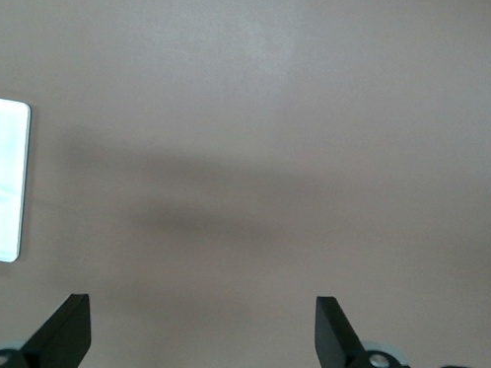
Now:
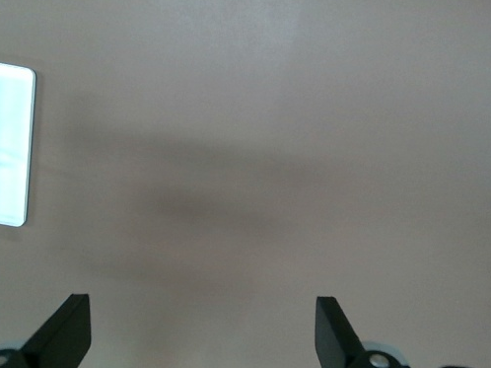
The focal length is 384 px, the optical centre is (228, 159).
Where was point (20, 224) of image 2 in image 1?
[12, 259]
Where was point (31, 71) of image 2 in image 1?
[25, 105]
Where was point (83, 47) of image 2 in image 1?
[78, 81]
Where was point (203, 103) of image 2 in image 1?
[199, 134]
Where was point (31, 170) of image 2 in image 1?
[24, 204]
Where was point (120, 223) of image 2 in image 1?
[116, 257]
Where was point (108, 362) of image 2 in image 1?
out of view
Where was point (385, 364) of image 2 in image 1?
on the gripper
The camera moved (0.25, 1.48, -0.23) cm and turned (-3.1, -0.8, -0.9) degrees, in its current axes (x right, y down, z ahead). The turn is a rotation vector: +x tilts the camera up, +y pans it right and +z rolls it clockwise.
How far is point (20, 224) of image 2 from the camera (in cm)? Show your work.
In image 1: (12, 259)
Lens distortion: small
With the camera's turn undone = (12, 259) rotated by (3.1, 0.8, 0.9) degrees = (20, 233)
Disparity in y = 233 - 224 = 9 px, too small to triangulate
Depth by eye ≈ 58.3 cm
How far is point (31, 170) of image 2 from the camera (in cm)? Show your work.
In image 1: (24, 204)
Lens distortion: small
With the camera's turn undone = (24, 204) rotated by (3.1, 0.8, 0.9) degrees = (31, 180)
Disparity in y = 180 - 170 = 10 px
Pixels from centre = 180 - 159 = 21 px
Depth = (focal length * move down - pixels from centre * move ahead) / disparity = (384 * 1.48 - 21 * (-0.23)) / 10 = (568.32 - (-4.83)) / 10 = 573.15 / 10 = 57.3 cm
